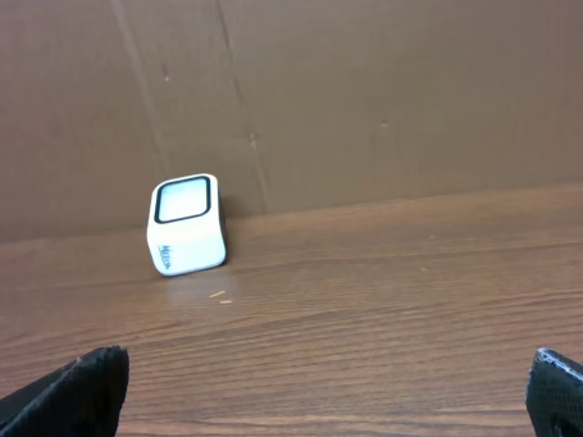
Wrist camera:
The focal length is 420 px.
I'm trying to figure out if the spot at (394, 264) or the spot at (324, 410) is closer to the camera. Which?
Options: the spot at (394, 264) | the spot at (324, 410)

the spot at (324, 410)

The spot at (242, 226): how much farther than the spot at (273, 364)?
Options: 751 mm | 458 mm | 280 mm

280 mm

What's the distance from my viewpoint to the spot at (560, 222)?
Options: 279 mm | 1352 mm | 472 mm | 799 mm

472 mm

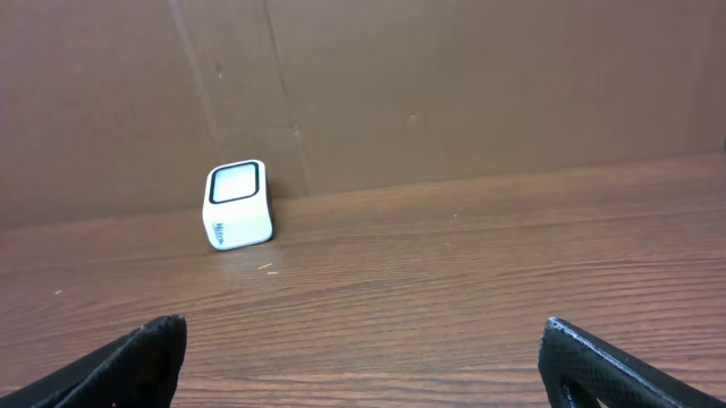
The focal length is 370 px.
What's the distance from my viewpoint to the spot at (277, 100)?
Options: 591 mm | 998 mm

591 mm

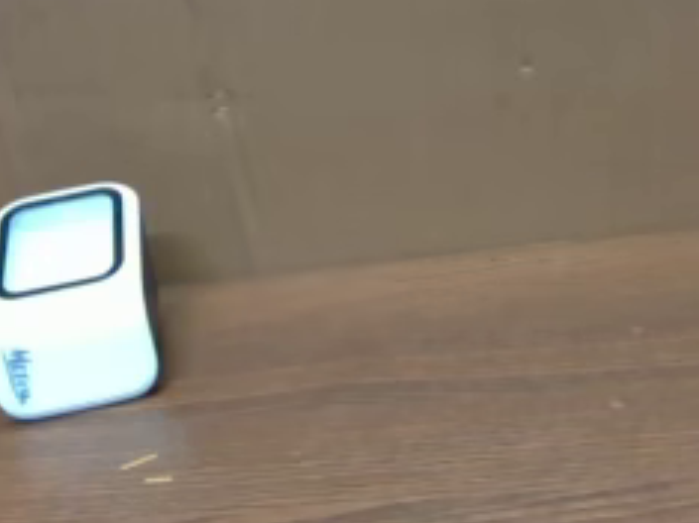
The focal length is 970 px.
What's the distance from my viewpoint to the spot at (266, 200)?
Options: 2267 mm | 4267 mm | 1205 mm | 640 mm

640 mm

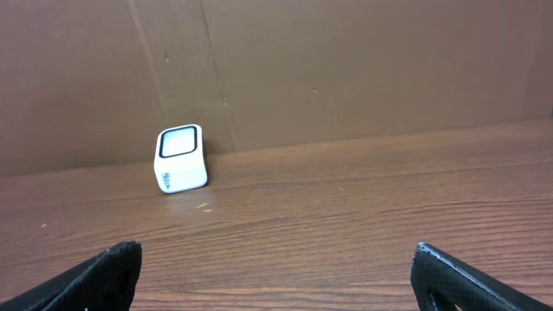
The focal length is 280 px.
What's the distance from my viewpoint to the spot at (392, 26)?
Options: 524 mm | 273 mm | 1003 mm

524 mm

